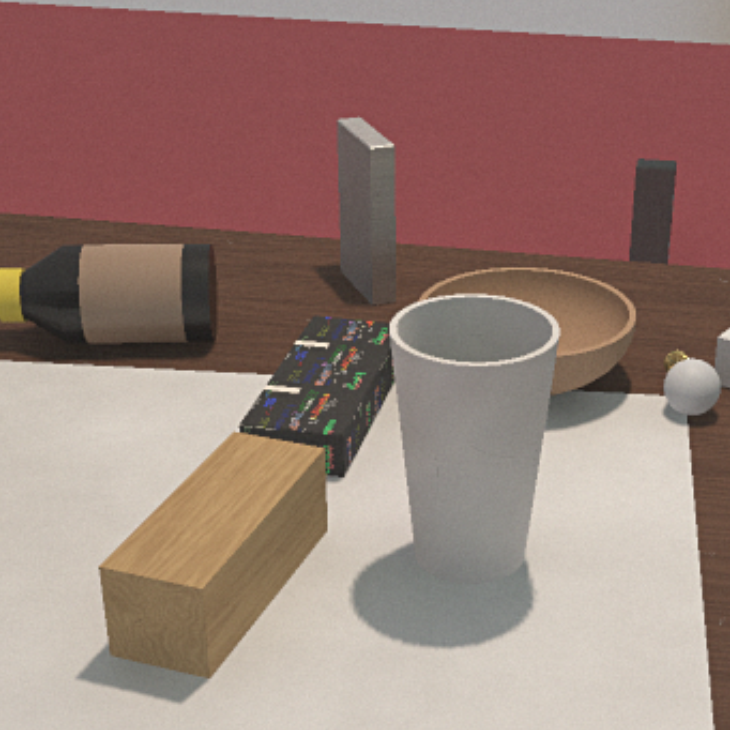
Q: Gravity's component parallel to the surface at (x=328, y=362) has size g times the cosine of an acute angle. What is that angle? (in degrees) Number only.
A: 90
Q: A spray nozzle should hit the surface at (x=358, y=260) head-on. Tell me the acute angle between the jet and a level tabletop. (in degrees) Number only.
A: 0
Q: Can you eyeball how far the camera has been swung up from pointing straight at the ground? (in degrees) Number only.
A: 64
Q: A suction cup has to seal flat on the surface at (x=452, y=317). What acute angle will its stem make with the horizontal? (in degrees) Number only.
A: 6
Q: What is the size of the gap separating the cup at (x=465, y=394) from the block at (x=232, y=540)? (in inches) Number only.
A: 1.5
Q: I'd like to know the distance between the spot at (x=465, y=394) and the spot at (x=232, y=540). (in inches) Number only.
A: 4.4
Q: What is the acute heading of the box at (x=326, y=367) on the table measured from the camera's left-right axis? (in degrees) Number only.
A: 76
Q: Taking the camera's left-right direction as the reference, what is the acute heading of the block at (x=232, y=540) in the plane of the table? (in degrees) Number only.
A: 68
